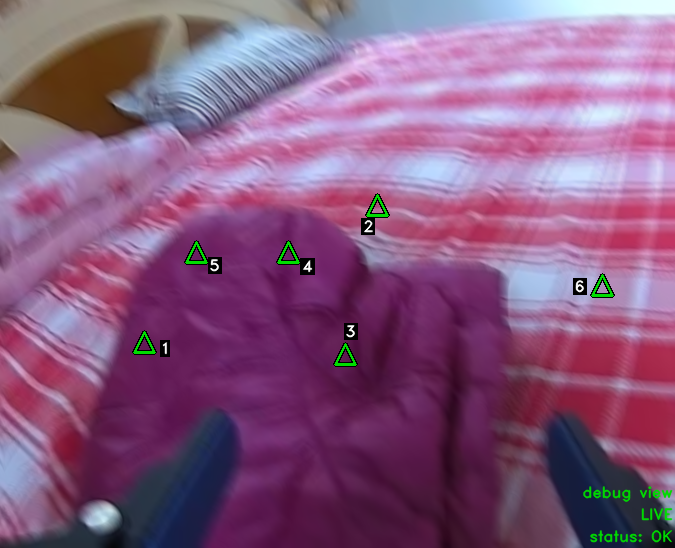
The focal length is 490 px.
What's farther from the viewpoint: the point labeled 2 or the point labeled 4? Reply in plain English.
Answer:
It's the point labeled 2.
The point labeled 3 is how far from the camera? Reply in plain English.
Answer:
I'd say 0.235 m.
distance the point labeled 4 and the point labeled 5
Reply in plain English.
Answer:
About 0.065 m apart.
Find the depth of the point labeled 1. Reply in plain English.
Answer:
Its depth is about 0.281 m.
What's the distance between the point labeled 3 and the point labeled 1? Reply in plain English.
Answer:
~0.130 m
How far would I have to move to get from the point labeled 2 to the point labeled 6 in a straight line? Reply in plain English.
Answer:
Straight line: 0.257 m.
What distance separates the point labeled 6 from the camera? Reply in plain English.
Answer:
0.302 m, roughly.
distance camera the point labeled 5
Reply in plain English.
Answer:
The camera is 0.296 m from the point labeled 5.
